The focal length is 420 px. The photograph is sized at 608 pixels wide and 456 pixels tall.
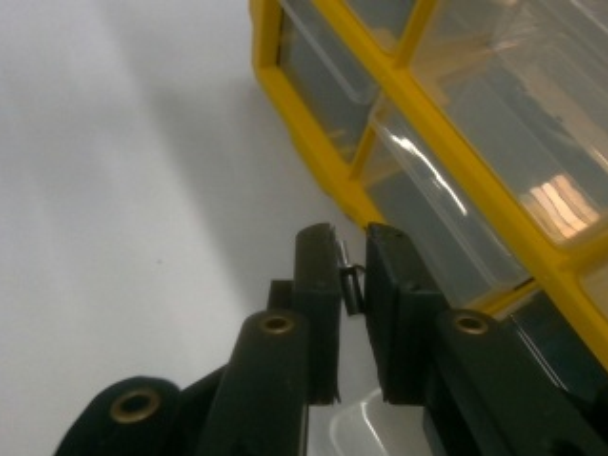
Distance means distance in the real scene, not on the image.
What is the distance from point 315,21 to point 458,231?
14.8 centimetres

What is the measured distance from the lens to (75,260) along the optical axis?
25.6 centimetres

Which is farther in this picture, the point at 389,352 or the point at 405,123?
the point at 405,123

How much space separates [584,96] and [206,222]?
8.65 inches

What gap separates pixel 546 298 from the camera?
17.4 cm

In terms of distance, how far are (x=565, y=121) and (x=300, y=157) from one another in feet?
0.652

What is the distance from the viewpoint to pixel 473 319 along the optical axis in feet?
0.231

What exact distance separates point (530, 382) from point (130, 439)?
53mm

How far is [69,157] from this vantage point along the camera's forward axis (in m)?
0.290

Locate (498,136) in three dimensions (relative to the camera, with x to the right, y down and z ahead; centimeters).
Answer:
(8.3, -3.9, 17.5)

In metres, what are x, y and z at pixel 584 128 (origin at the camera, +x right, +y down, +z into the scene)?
(0.099, -0.035, 0.144)

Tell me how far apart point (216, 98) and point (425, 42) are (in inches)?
7.69

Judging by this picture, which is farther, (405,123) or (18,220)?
(18,220)

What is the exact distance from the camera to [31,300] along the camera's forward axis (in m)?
0.241

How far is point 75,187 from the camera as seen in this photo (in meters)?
0.279

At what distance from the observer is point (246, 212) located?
0.954ft

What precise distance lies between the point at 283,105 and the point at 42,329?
0.700 feet

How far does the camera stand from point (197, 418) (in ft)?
0.201

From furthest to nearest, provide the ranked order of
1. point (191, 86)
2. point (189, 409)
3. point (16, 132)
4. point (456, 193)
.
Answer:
point (191, 86), point (16, 132), point (456, 193), point (189, 409)

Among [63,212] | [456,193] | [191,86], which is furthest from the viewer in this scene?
[191,86]

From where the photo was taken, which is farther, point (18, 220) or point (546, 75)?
point (18, 220)

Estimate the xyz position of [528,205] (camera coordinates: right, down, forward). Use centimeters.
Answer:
(9.4, -1.0, 17.2)

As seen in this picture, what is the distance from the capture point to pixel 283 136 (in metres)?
0.328
